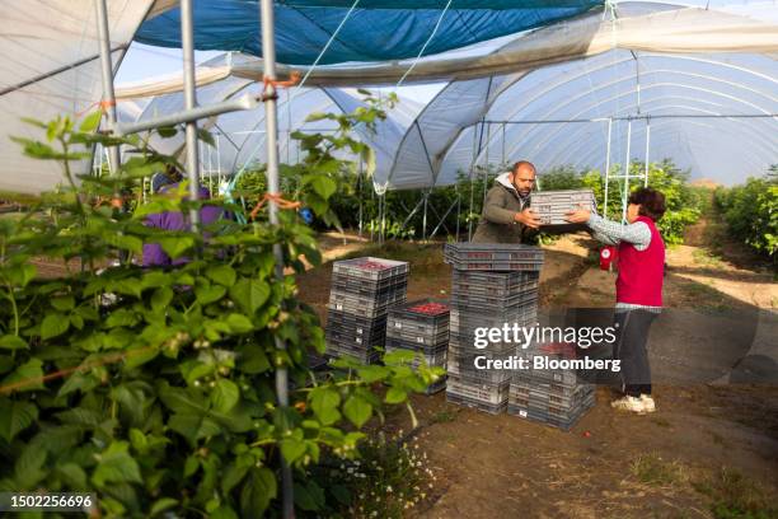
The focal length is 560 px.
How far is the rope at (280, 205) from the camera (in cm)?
171.5
